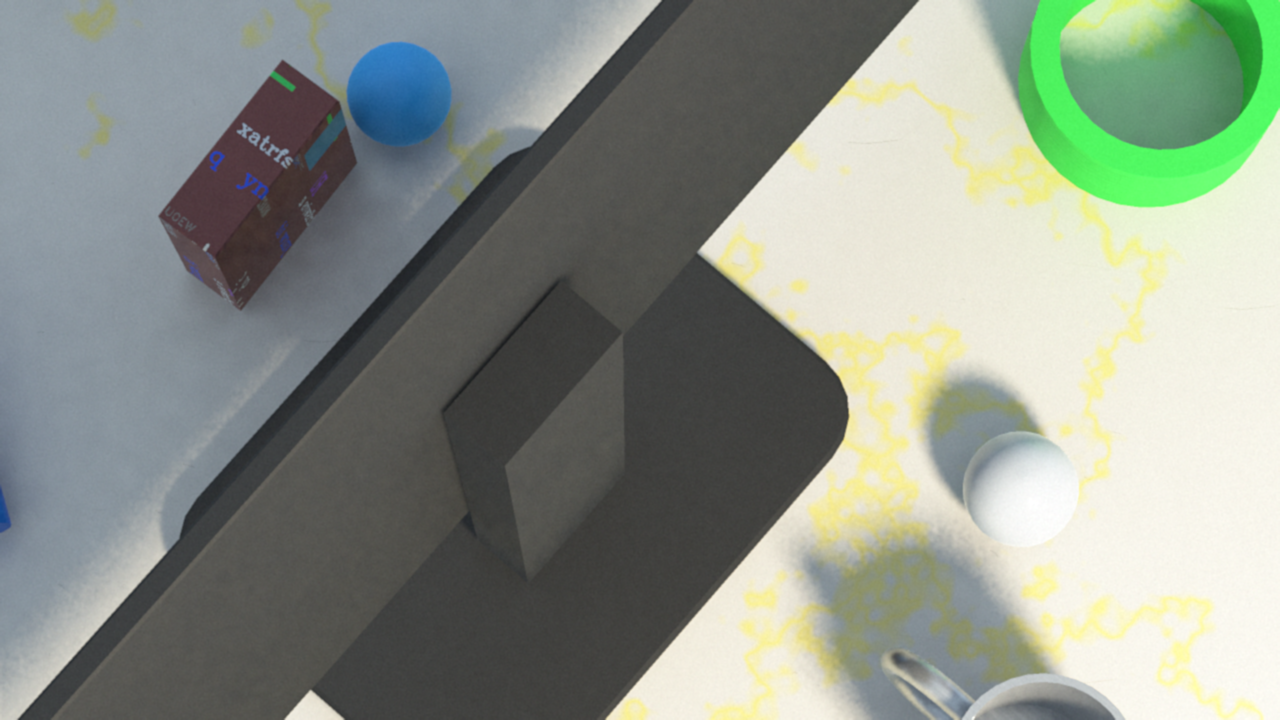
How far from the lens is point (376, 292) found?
4.915ft

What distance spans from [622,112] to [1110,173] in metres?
0.402

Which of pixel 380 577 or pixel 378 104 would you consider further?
pixel 378 104

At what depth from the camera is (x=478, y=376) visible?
3.960 feet

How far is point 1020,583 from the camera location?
147.7 centimetres

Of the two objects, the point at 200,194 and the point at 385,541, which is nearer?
the point at 385,541

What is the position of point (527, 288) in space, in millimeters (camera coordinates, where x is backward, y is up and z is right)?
(-1182, 21, -34)

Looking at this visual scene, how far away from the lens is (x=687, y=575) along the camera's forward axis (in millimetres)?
1468

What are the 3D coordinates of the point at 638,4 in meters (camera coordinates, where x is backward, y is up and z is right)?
(-1.520, 0.137, -0.001)

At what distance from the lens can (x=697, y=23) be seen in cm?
110.6

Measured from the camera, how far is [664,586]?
4.813 feet

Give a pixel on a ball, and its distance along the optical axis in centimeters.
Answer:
[399,94], 147.2 centimeters

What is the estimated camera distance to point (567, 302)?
1.212 metres

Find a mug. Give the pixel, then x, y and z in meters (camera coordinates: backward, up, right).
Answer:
(998, 701), at (-1.431, -0.124, 0.130)

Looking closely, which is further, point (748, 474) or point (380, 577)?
point (748, 474)

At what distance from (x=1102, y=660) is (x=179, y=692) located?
1.411ft

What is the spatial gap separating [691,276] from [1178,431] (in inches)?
7.62

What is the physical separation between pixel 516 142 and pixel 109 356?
17.5 cm

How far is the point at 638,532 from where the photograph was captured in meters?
1.471
